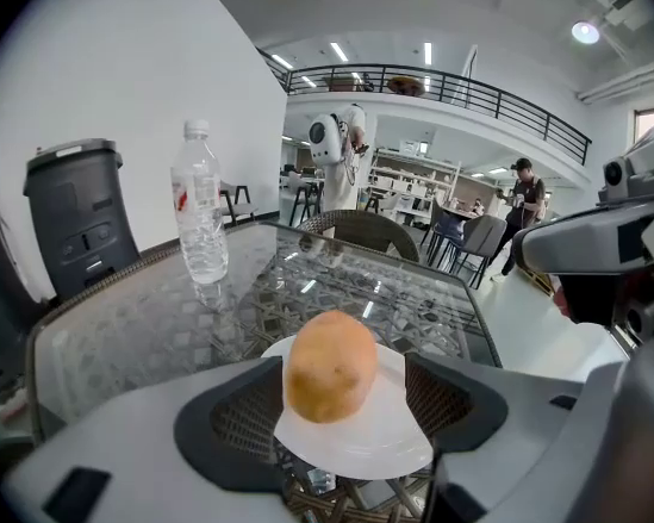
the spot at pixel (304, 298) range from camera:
0.28 meters
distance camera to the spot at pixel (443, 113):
2.57 meters
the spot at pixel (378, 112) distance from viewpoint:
3.13 meters
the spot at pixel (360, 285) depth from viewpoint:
0.32 meters
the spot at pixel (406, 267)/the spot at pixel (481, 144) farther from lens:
The spot at pixel (481, 144)
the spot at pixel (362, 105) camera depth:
3.18 meters
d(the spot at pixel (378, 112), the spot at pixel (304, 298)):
4.45 meters
